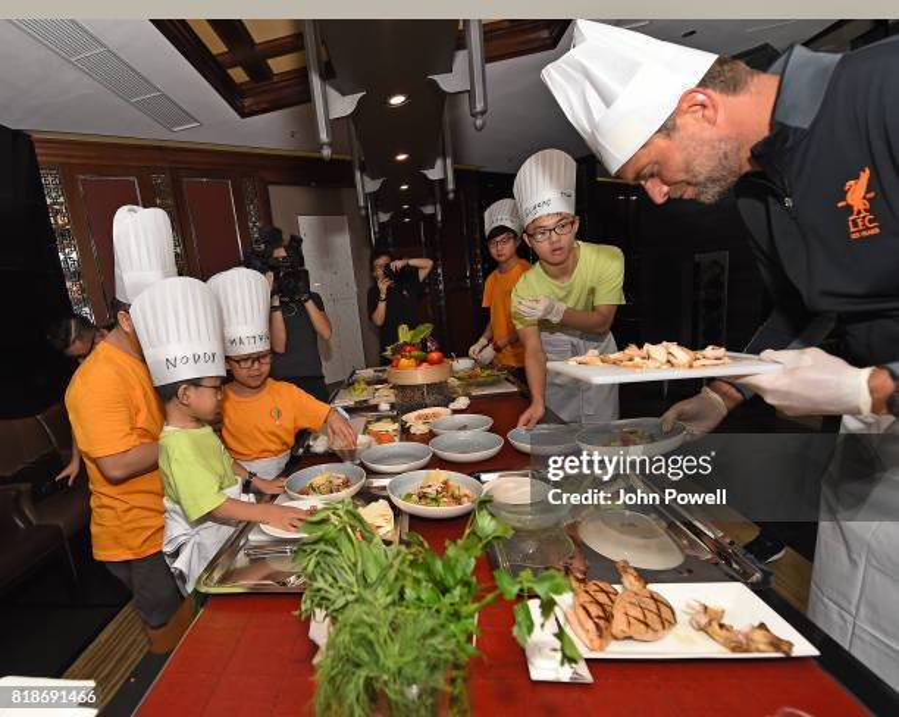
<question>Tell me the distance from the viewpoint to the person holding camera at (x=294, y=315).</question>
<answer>~110.7 inches</answer>
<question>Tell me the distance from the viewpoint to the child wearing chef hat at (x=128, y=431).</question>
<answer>~62.0 inches</answer>
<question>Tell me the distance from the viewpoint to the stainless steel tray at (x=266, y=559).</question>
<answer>~42.1 inches</answer>
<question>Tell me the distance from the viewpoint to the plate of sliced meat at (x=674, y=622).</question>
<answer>~32.0 inches</answer>
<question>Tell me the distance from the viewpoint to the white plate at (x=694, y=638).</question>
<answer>~31.6 inches</answer>
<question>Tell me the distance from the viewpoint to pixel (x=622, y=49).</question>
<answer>~49.5 inches</answer>
